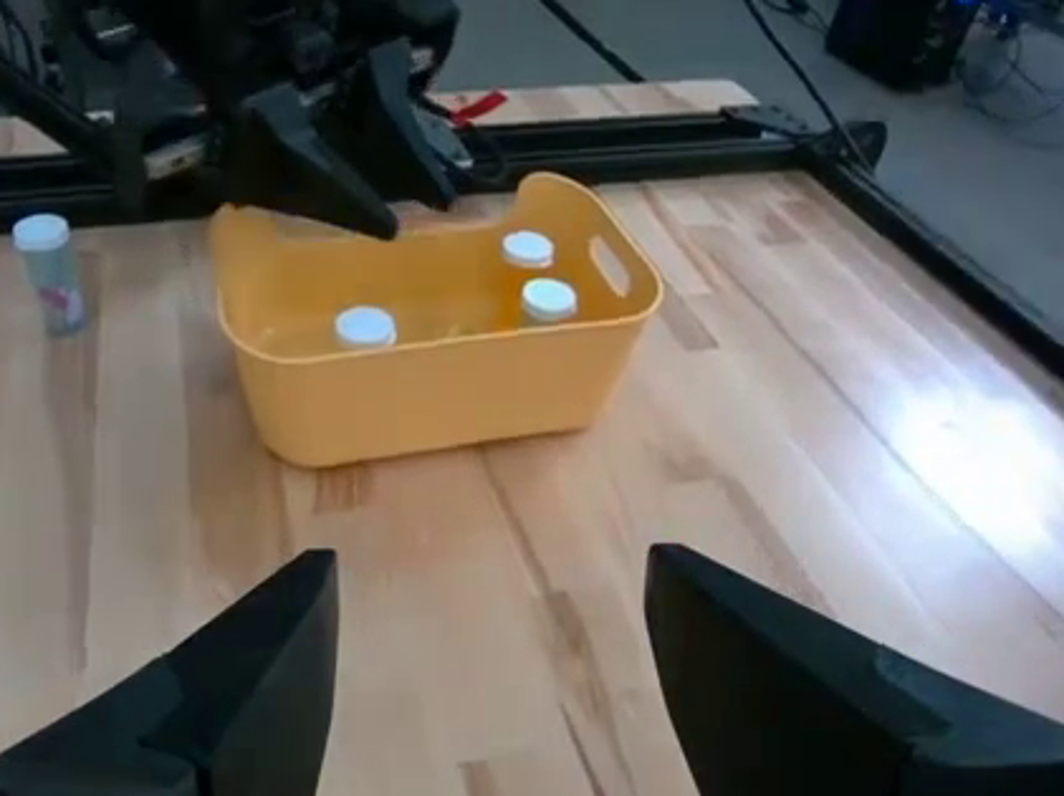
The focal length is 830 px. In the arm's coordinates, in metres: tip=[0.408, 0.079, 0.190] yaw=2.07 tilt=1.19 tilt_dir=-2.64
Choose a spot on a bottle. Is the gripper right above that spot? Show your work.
Bottle: at (49, 266)
Where the gripper would land: below the picture
Offset right in the picture ≈ -0.213 m
Offset up in the picture ≈ 0.315 m
Picture right, in the arm's axes = (cos(yaw), sin(yaw)) = (cos(2.07), sin(2.07)) = (-0.479, 0.878)
Picture up, in the arm's axes = (-sin(yaw), cos(yaw)) = (-0.878, -0.479)
Move = offset right × picture right + offset up × picture up = -0.213 × (-0.479, 0.878) + 0.315 × (-0.878, -0.479) = (-0.175, -0.338) m
Target = tip + move = (0.408, 0.079) + (-0.175, -0.338) = (0.233, -0.259) m
Length of the move = √((-0.175)² + (-0.338)²) = 0.381 m
Lined up (within 0.02 m)? 0.381 ≥ 0.02, so no
